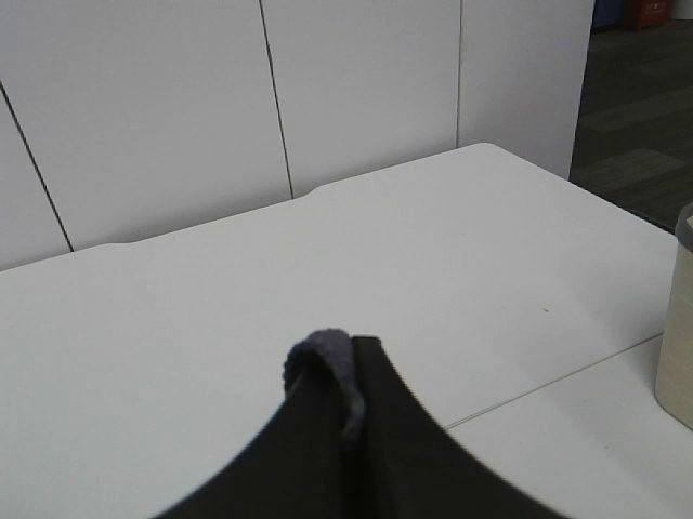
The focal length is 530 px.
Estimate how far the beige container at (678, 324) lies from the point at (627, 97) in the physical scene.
About 3218 mm.

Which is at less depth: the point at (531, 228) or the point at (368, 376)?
The point at (368, 376).

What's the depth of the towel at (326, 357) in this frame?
About 102 mm.

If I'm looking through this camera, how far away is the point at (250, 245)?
About 890 mm.

